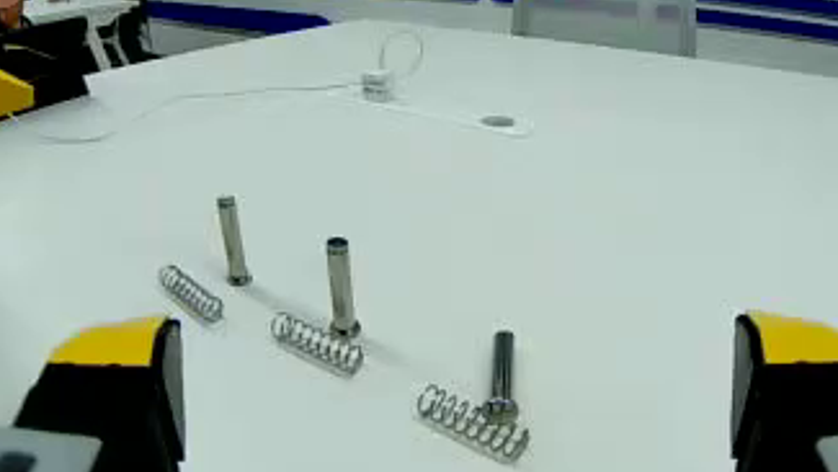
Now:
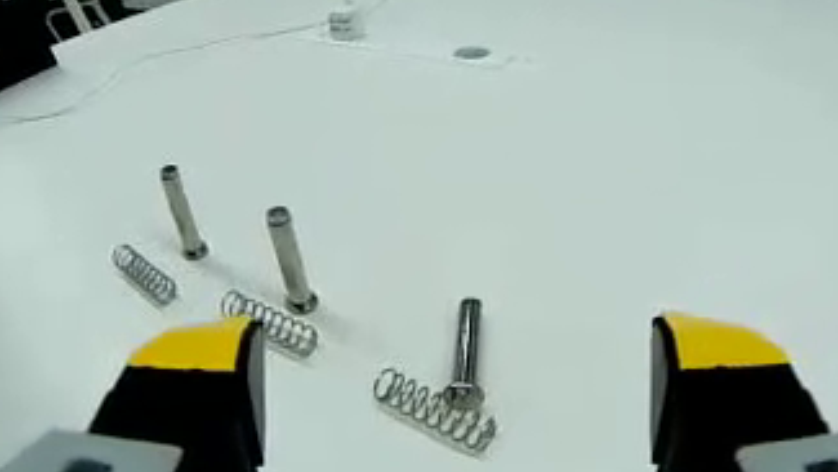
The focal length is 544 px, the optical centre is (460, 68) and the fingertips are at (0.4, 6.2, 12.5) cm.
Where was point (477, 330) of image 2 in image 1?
[510, 358]
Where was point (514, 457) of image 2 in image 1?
[548, 470]
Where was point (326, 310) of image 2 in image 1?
[365, 337]
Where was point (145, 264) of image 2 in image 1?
[192, 285]
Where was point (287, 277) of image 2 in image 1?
[336, 304]
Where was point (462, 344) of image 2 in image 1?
[497, 369]
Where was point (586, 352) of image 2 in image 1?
[611, 379]
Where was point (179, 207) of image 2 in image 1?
[230, 236]
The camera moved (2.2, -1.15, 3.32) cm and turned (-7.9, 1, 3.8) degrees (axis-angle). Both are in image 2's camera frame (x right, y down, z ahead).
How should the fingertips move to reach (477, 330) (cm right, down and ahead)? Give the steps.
Same point in image 1: (510, 358)
Lens distortion: too large to triangulate
Estimated depth ≈ 22.2 cm
Right of the camera ≈ 0.7 cm
Down from the camera ≈ 11.6 cm
Offset = (right, down, depth) − fingertips = (0.7, 11.6, 22.2) − (0.4, 6.2, 12.5) = (0.3, 5.4, 9.7) cm
If I closed now, would that point be between the fingertips? no
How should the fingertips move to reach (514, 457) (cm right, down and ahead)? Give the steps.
Same point in image 1: (548, 470)
Lens distortion: noticeable, but triangulation still works here
Corrected for the turn = (548, 470) rotated by (7.9, -1, -3.8) degrees = (553, 358)
Disparity in y = 358 − 457 = -99 px
Pixels from centre = 358 − 68 = 290 px
Depth = (focal length × move down − pixels from centre × move ahead) / disparity = (544 × (-1.15) − 290 × 3.32) / (-99) = (-625.6 − 962.8) / (-99) = -1588.4 / (-99) = 16.0 cm
Right of the camera ≈ 2.0 cm
Down from the camera ≈ 14.1 cm
Offset = (right, down, depth) − fingertips = (2.0, 14.1, 16.0) − (0.4, 6.2, 12.5) = (1.6, 7.9, 3.5) cm
If I closed now, would that point be between the fingertips? no
